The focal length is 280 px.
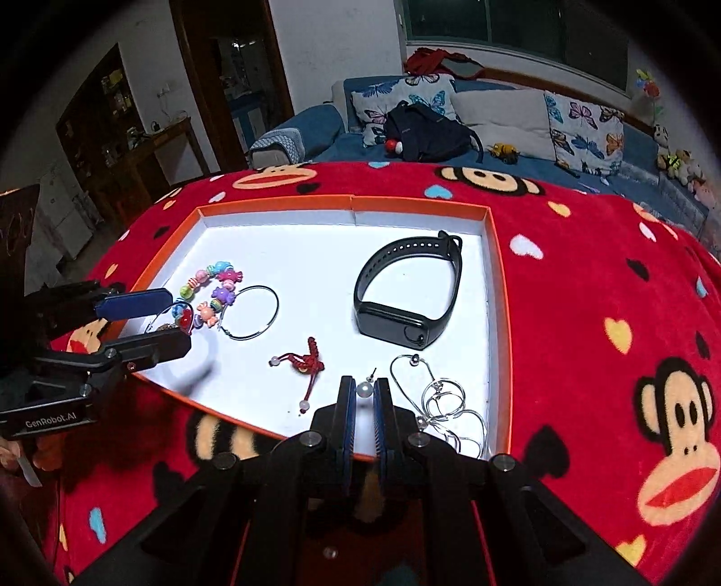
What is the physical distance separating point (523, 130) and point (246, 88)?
11.124 feet

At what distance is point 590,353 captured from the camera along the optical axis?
13.9cm

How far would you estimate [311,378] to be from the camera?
15.6 centimetres

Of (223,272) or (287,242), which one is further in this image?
(287,242)

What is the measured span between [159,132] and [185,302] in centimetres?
242.7

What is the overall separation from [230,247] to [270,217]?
0.05 metres

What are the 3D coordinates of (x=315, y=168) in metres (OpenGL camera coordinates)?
(-0.066, 0.202, -0.351)

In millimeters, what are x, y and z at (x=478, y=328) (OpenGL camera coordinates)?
(74, -11, -165)

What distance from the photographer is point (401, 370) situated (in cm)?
15.6

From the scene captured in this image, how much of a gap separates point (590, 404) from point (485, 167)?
1.18 metres

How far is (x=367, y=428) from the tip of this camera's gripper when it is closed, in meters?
0.03

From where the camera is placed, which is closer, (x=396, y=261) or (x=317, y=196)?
(x=396, y=261)

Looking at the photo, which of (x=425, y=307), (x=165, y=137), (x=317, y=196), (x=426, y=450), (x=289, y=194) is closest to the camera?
(x=426, y=450)

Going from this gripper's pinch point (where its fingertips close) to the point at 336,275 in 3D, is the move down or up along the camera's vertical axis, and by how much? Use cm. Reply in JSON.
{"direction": "up", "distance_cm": 6.3}

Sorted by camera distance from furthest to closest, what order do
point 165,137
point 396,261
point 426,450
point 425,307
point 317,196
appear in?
1. point 165,137
2. point 317,196
3. point 396,261
4. point 425,307
5. point 426,450

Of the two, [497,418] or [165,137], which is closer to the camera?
[497,418]

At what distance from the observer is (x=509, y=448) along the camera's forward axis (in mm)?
96

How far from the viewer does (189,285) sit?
0.20 meters

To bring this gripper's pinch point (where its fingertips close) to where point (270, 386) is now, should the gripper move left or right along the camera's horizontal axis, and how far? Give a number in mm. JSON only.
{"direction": "left", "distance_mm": 56}

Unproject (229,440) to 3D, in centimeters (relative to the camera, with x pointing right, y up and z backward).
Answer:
(-7.9, -7.7, -13.9)

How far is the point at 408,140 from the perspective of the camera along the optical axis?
3.376 feet

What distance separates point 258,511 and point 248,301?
0.17 meters

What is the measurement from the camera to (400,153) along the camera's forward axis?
3.503 ft

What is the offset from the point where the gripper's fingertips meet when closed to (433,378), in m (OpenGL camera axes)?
(0.039, -0.001, -0.020)

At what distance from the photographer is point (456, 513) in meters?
0.05

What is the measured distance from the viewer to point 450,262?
0.20 meters

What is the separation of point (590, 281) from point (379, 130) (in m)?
1.41
